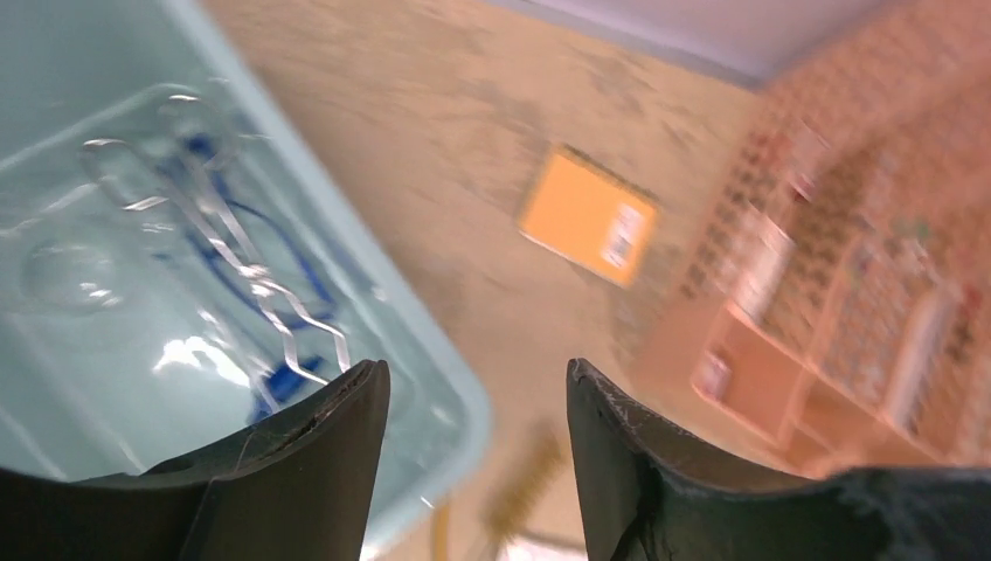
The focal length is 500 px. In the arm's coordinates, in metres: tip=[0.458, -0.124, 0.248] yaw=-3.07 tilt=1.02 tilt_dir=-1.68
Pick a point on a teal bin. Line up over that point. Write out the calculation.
Teal bin: pixel (143, 341)
Spot straight below the gripper: (431, 368)
Offset right in the image ≈ -0.164 m
Offset up in the image ≈ 0.016 m
Image right, in the arm's axes = (cos(yaw), sin(yaw)) = (cos(-3.07), sin(-3.07)) = (-0.997, -0.072)
Image up, in the arm's axes = (-sin(yaw), cos(yaw)) = (0.072, -0.997)
Move = offset right * image right + offset up * image up = -0.164 * (-0.997, -0.072) + 0.016 * (0.072, -0.997) = (0.165, -0.004) m
Target = tip + move = (0.458, -0.124) + (0.165, -0.004) = (0.623, -0.128) m
Distance to move = sqrt(0.165^2 + (-0.004)^2) = 0.165 m
Lined up before moving (within 0.02 m)? 0.165 >= 0.02, so no
